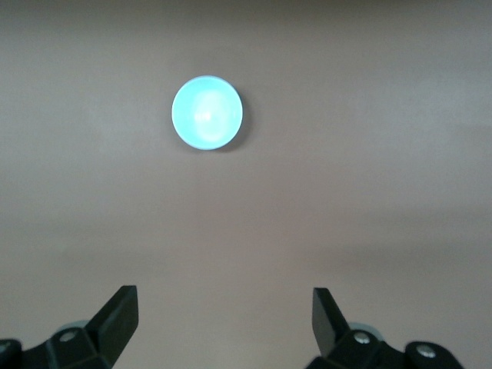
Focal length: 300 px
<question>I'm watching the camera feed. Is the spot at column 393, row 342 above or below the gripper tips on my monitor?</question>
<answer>below</answer>
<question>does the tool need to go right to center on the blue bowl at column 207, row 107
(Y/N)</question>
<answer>N</answer>
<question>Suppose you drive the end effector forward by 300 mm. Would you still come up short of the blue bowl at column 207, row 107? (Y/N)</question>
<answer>Y</answer>
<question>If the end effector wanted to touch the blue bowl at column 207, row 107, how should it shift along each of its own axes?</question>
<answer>57 mm left; 156 mm up; 387 mm forward</answer>
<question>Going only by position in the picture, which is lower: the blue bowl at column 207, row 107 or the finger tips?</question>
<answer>the finger tips</answer>
